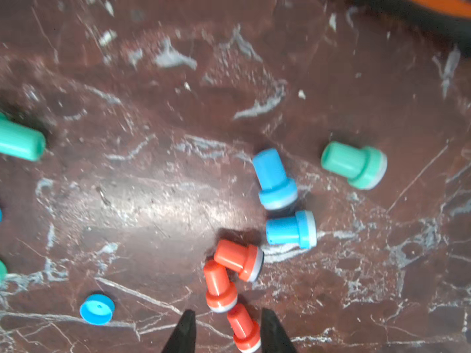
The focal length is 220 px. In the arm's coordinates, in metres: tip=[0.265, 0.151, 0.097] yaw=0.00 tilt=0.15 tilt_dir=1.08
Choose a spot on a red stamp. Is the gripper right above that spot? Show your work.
Red stamp: at (244, 333)
Going straight down, the gripper lands at: (221, 223)
Gap right in the image ≈ 0.020 m
Gap up in the image ≈ -0.095 m
Image right, in the arm's axes = (cos(yaw), sin(yaw)) = (cos(0.00), sin(0.00)) = (1.000, 0.000)
Image up, in the arm's axes = (-sin(yaw), cos(yaw)) = (0.000, 1.000)
Move = gap right × image right + gap up × image up = 0.020 × (1.000, 0.000) + (-0.095) × (0.000, 1.000) = (0.020, -0.095) m
Target = tip + move = (0.265, 0.151) + (0.020, -0.095) = (0.285, 0.056) m
Length of the move = √(0.020² + (-0.095)²) = 0.097 m
Lined up (within 0.02 m)? 0.097 ≥ 0.02, so no
